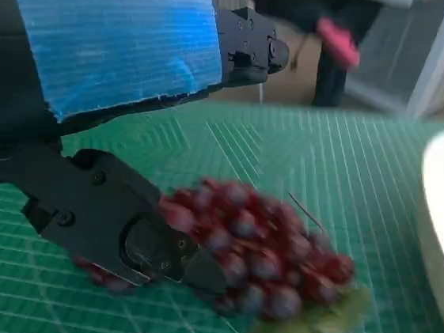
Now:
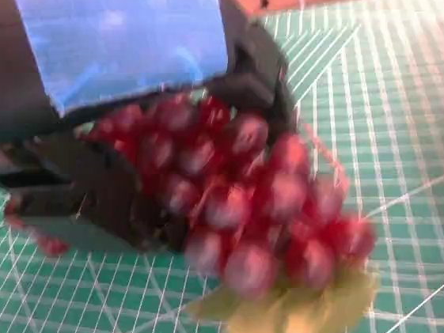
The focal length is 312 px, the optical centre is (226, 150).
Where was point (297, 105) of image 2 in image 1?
[279, 178]
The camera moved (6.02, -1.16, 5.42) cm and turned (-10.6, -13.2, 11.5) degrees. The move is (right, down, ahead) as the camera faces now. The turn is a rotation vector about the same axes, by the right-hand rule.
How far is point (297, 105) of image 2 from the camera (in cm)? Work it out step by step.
Match in image 1: (279, 178)
Lens distortion: small
Without the rotation = (279, 178) rotated by (10.6, 13.2, -11.5) degrees = (356, 101)
Parallax in x = 356 - 297 = 59 px
Pixels from centre = 356 - 226 = 130 px
Depth = (focal length * move right - pixels from centre * move ahead) / parallax = (312 * 6.02 - 130 * 5.42) / 59 = (1878.24 - 704.6) / 59 = 1173.64 / 59 = 19.9 cm
